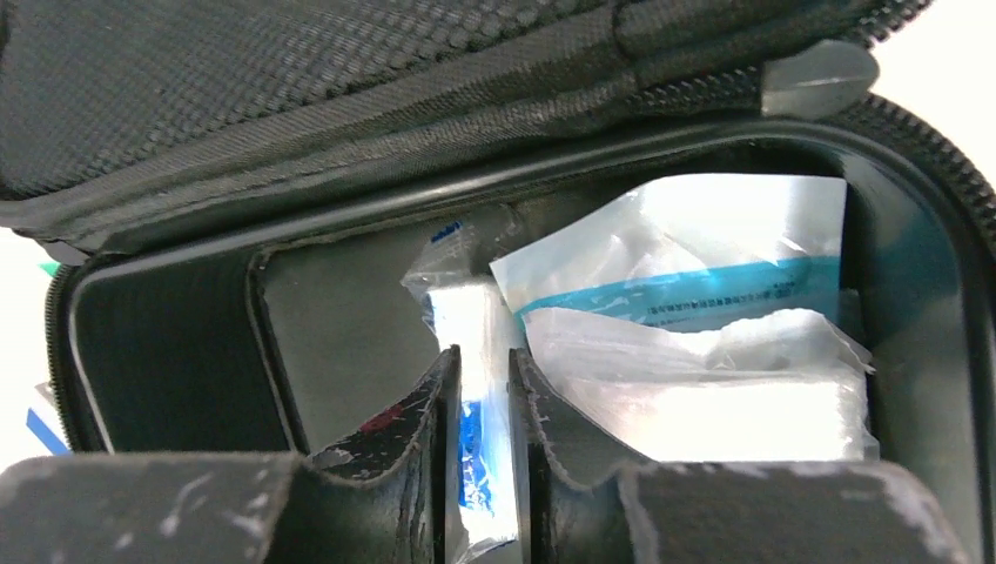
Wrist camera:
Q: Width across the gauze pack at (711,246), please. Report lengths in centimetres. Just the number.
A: 3.8
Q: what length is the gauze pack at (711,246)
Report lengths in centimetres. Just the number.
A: 8.6
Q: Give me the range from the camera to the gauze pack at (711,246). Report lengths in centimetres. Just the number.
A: 13.4
